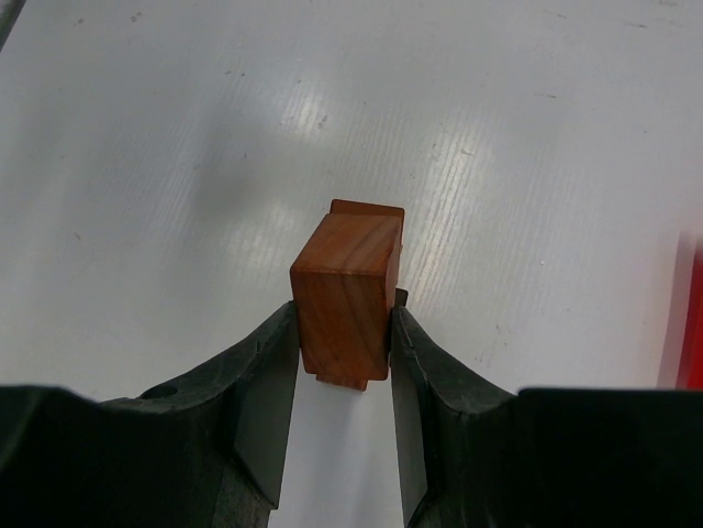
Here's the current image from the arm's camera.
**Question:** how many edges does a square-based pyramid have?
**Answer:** eight edges

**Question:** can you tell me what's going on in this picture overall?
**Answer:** a dark two-fingered gripper is closed around a reddish-brown wooden block, with more wood showing just behind and below it. they're over a pale, scuffed surface, and part of something red shows at the right edge.

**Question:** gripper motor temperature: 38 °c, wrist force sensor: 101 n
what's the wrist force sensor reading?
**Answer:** 101 n

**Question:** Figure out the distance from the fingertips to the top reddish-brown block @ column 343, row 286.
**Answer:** 24 millimeters

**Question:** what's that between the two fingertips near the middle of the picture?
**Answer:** a wooden block

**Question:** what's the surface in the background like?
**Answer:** it's a whitish-grey, slightly shiny surface with faint grain lines and some scuffs.

